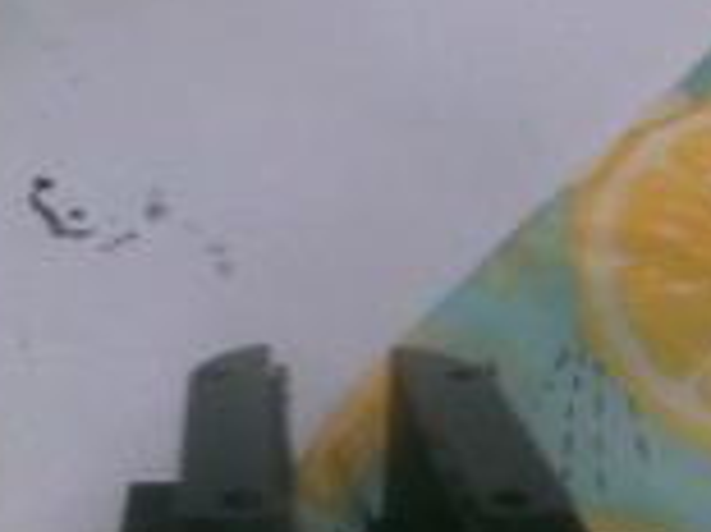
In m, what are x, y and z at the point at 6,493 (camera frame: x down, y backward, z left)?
(0.026, -0.107, 0.040)

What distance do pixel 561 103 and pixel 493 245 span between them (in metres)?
0.027

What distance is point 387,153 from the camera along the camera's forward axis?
141 millimetres

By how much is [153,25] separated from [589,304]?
0.079 metres

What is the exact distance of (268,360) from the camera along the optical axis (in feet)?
0.385

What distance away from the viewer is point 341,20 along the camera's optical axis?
0.155 m

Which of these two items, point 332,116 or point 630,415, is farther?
point 332,116

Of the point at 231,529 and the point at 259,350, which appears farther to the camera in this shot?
the point at 259,350

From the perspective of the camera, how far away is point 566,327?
0.110 meters

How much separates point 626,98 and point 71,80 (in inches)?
3.10

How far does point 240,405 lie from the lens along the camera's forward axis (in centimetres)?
8.7

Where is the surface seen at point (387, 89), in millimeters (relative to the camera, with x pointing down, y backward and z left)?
(-25, -147, -4)

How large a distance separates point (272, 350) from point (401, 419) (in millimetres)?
35

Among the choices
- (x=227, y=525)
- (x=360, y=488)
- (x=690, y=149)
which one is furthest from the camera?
(x=690, y=149)

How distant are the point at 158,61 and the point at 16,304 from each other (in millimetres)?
45

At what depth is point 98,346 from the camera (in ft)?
0.392

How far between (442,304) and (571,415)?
2.9 cm

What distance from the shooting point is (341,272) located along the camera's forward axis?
12.9 centimetres

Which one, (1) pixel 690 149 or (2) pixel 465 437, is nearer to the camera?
(2) pixel 465 437

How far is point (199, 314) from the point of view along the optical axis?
12.4cm

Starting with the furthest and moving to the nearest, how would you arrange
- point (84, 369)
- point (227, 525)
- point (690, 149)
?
point (690, 149), point (84, 369), point (227, 525)

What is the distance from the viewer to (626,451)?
0.101 m

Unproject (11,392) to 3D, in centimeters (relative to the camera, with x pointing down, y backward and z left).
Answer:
(1.5, -11.5, 4.1)
